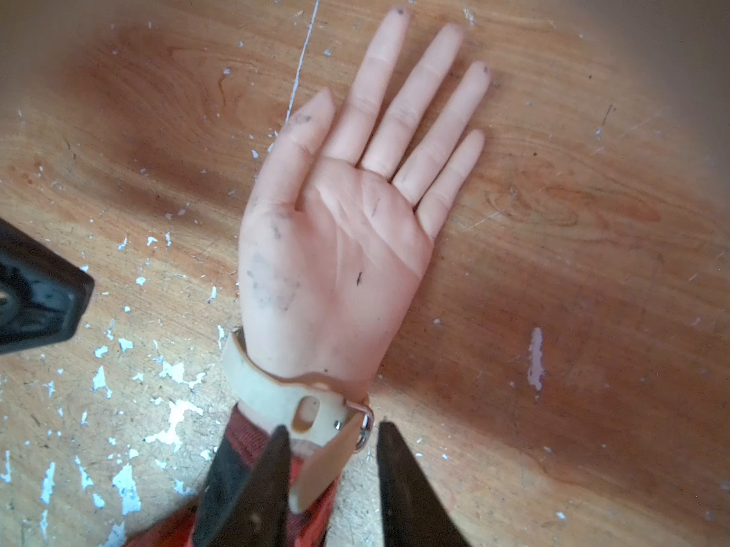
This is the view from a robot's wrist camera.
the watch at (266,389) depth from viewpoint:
0.120 m
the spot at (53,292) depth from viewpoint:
0.074 m
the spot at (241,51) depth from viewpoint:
0.180 m
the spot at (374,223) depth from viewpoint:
0.143 m
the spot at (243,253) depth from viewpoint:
0.121 m
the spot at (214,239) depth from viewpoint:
0.170 m
